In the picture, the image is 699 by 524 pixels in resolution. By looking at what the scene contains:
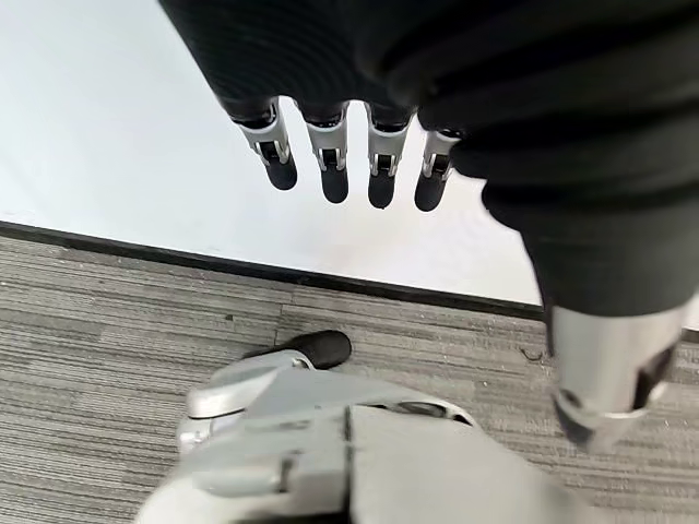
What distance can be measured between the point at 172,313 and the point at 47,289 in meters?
0.206

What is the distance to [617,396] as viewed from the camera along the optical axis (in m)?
0.103

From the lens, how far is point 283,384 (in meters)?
0.186

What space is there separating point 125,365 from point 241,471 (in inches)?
22.17

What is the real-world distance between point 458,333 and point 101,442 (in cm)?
59.4

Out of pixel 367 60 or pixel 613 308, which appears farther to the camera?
pixel 613 308

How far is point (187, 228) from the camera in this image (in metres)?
0.472

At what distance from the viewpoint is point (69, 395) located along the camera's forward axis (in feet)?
1.733

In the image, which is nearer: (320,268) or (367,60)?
(367,60)

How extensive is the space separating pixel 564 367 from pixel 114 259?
0.680 m

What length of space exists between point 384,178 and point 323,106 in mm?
69

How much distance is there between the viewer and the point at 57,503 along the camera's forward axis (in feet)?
1.599

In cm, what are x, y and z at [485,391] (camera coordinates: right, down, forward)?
(22.1, 19.3, 59.3)

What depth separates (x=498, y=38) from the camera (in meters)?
0.037

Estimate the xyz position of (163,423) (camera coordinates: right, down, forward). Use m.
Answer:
(-0.299, 0.221, 0.529)

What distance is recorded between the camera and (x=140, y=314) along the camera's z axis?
566mm

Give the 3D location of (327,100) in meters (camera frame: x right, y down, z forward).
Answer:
(-0.007, -0.041, 0.078)

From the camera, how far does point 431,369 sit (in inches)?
23.30

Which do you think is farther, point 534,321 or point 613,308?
point 534,321

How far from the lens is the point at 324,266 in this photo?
0.550 meters

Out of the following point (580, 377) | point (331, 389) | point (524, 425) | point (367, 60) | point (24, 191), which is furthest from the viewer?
point (524, 425)

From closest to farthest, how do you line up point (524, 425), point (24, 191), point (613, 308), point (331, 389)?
point (613, 308) < point (331, 389) < point (24, 191) < point (524, 425)

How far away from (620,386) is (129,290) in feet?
2.164
